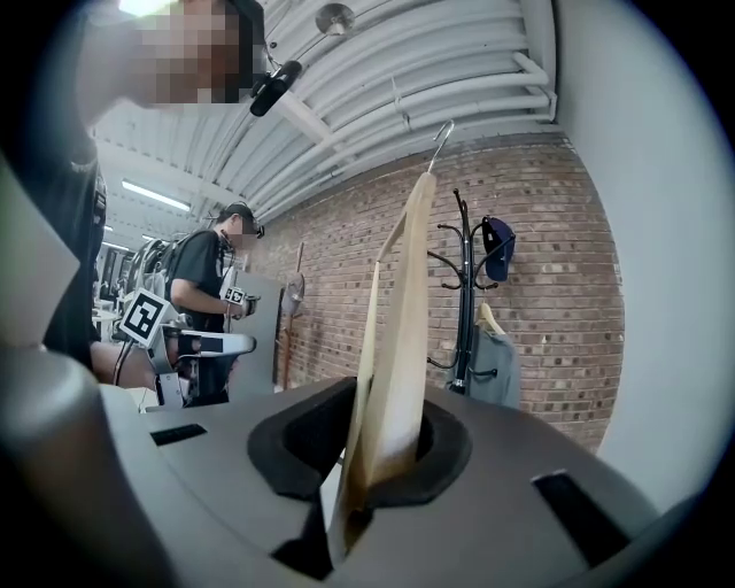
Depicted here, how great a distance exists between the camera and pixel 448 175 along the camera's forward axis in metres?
1.009

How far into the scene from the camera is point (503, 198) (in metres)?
0.802

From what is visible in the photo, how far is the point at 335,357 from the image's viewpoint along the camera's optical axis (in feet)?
4.179

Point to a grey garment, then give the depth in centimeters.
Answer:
[496,358], 47.2 centimeters

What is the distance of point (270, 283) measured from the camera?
1.618m

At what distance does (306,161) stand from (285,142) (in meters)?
0.499

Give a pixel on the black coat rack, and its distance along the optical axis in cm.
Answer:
[463, 287], 63.3 cm

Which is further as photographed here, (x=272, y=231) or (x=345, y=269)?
(x=272, y=231)

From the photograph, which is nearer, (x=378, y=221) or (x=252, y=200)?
(x=378, y=221)

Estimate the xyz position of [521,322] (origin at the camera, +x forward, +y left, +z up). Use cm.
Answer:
(69.5, -77.6, -15.6)

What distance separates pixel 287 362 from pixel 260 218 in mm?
2123

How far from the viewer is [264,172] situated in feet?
5.881

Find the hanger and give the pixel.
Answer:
(397,333)

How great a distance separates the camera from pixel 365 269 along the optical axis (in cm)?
125.5

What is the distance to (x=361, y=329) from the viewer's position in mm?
1195

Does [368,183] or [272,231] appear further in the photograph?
[272,231]

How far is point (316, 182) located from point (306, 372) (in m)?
1.847

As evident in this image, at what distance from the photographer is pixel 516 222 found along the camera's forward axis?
75.7cm

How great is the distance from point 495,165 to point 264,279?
210.5cm

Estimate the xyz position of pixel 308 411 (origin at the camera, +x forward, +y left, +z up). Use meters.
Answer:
(0.064, 0.025, -0.052)

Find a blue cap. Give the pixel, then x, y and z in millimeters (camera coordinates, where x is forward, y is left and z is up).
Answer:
(496, 269), at (664, -574, 97)
